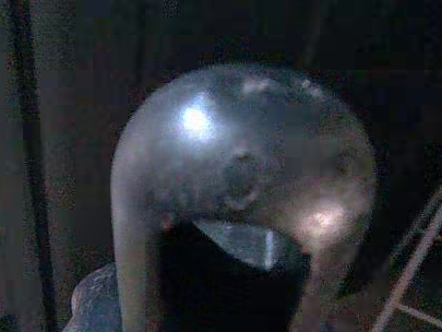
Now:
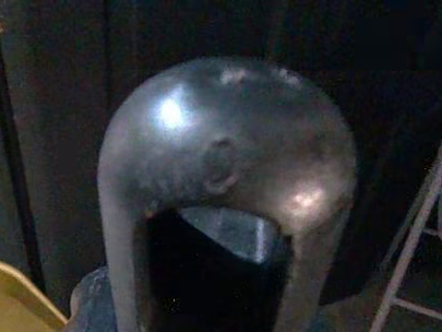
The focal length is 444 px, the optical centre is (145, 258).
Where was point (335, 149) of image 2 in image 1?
on the gripper
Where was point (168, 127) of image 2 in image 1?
moved
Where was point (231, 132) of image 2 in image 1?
moved
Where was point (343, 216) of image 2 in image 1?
on the gripper
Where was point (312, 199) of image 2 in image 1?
moved
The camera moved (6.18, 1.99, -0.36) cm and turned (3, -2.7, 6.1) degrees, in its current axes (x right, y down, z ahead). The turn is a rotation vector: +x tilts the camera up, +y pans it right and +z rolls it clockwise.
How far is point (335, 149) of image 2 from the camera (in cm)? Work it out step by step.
In image 1: it moves with the camera, so can't triangulate
Depth by eye: about 6.1 cm
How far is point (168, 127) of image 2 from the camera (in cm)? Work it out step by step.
In image 1: it moved, so can't triangulate
Depth by eye: about 6.0 cm
